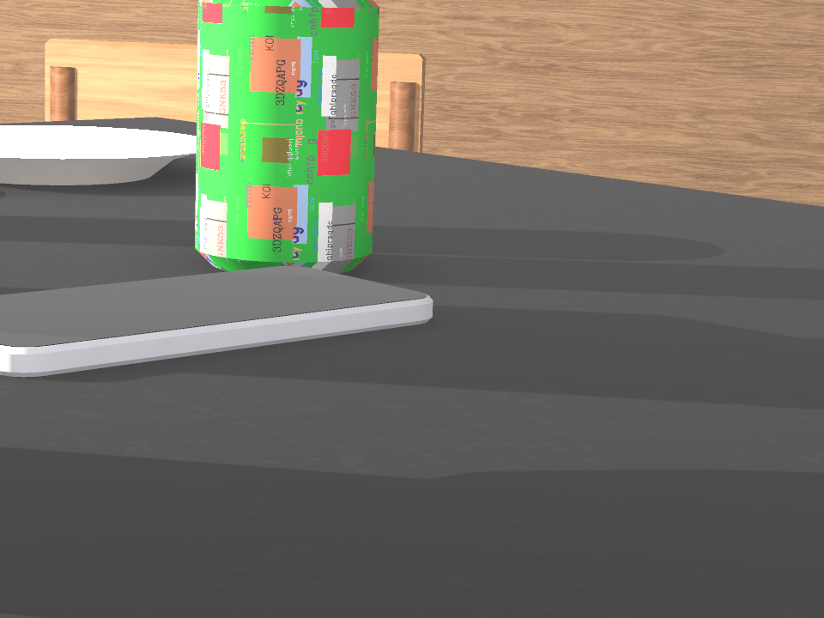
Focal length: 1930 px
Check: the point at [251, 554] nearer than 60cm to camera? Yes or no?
yes
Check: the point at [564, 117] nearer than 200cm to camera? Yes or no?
no
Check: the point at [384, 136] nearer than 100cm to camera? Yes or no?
no
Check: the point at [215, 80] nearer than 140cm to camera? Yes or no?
yes
